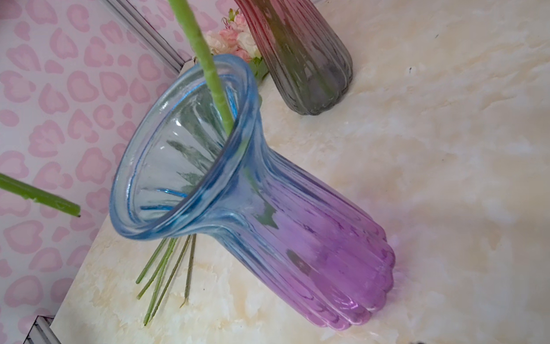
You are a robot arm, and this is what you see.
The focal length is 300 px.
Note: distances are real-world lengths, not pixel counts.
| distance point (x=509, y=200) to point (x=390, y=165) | 10.5 cm |
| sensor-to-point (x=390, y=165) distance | 32.4 cm |
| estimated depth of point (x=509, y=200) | 24.7 cm |
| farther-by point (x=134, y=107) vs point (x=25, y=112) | 19.0 cm |
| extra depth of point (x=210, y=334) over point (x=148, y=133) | 16.7 cm |
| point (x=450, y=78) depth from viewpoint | 33.6 cm |
